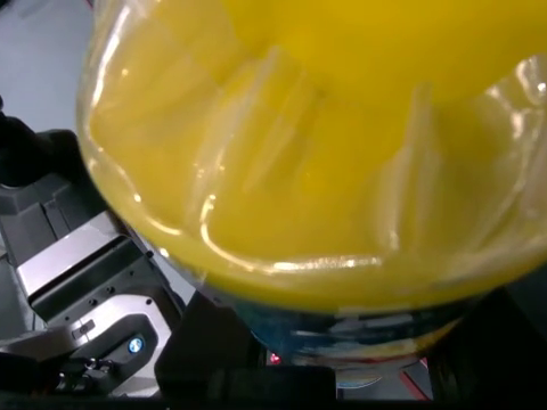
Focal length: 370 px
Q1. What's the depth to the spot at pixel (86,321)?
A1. About 47.8 cm from the camera.

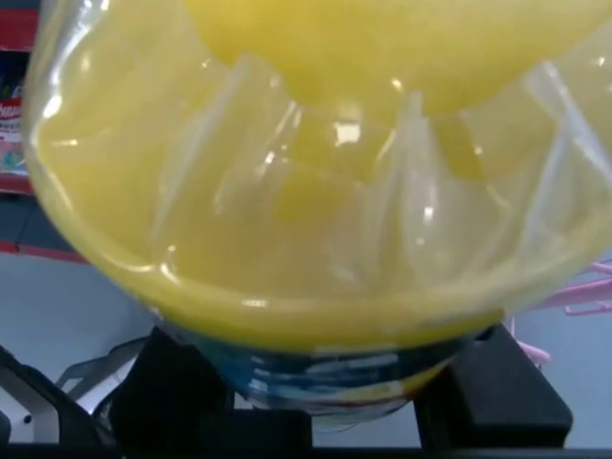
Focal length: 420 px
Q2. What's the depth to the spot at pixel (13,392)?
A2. About 39.8 cm from the camera.

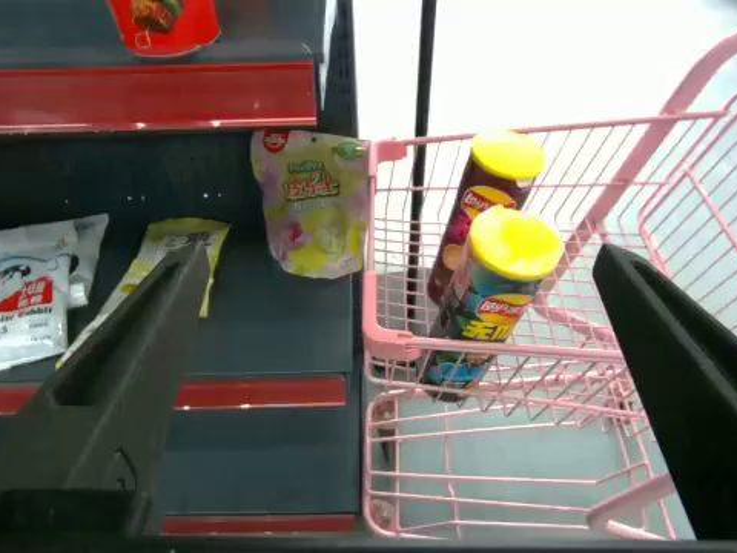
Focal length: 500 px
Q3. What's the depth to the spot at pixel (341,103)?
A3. About 66.7 cm from the camera.

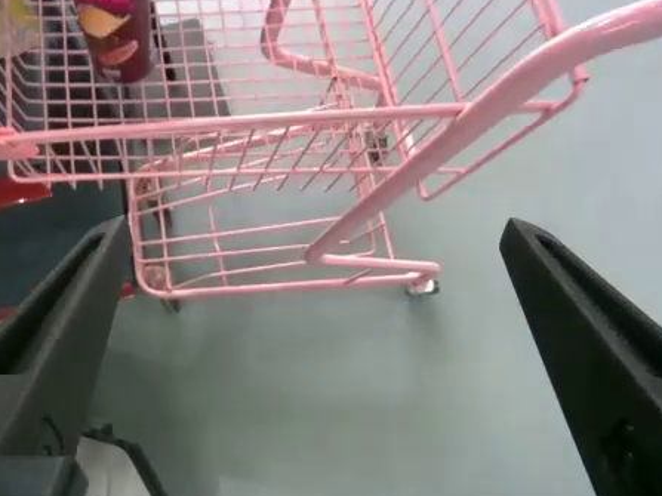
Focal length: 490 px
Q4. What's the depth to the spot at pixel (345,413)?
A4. About 106.5 cm from the camera.

